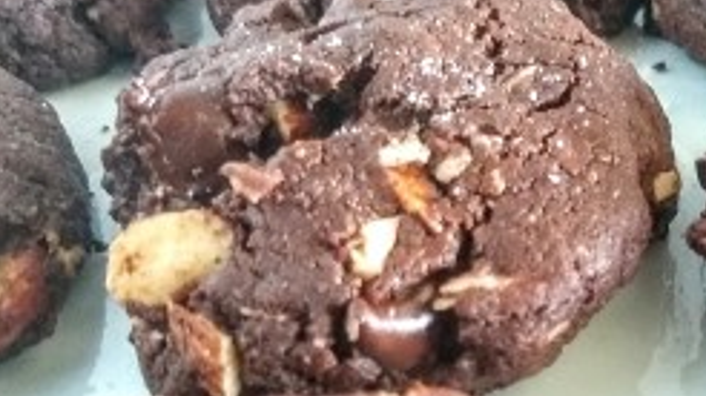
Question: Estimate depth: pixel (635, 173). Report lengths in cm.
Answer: about 20.2 centimeters

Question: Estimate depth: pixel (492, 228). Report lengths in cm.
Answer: about 19.2 centimeters

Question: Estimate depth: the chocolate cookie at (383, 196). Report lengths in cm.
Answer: about 19.1 centimeters

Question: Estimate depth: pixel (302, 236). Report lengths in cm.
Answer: about 18.9 centimeters

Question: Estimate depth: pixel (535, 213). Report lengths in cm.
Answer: about 19.4 centimeters

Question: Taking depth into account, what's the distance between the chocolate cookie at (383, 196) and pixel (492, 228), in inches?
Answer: about 0.4 inches

